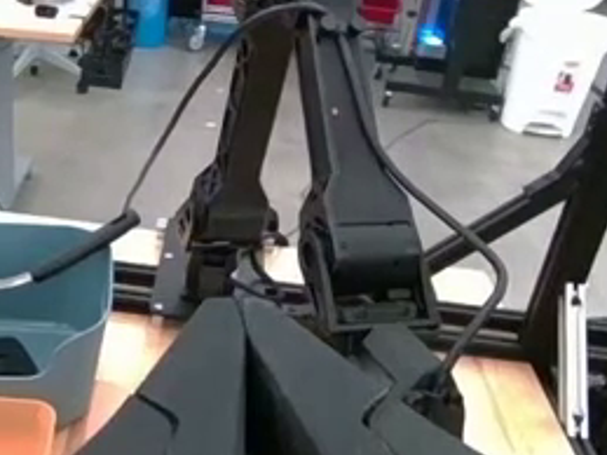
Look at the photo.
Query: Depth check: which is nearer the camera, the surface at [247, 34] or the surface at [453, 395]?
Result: surface at [453, 395]
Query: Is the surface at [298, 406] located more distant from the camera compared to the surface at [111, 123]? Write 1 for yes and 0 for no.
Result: 0
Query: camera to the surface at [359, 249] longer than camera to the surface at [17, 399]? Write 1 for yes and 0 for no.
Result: 0
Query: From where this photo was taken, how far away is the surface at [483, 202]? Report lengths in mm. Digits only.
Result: 3318
